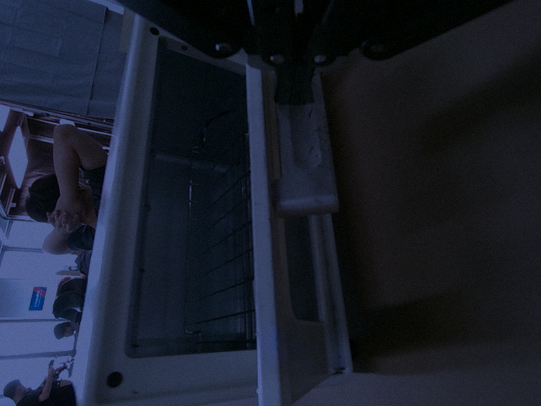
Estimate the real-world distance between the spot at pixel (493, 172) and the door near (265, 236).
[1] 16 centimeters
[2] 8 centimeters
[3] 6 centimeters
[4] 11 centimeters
1
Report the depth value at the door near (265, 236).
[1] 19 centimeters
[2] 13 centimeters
2
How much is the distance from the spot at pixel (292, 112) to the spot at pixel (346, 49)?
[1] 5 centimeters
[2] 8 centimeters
1
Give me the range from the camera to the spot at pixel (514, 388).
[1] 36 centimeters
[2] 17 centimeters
2
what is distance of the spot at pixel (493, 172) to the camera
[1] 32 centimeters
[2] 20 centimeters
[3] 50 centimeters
2
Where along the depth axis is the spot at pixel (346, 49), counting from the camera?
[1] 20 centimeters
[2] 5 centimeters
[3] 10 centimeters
3
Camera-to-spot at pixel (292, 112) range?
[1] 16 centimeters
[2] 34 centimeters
1
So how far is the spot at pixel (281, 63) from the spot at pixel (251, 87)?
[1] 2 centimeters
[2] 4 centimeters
2
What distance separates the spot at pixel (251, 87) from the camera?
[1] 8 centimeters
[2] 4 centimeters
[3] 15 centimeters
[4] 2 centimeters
3
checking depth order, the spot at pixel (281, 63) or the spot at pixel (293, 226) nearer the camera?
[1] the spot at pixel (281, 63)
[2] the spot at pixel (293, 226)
1
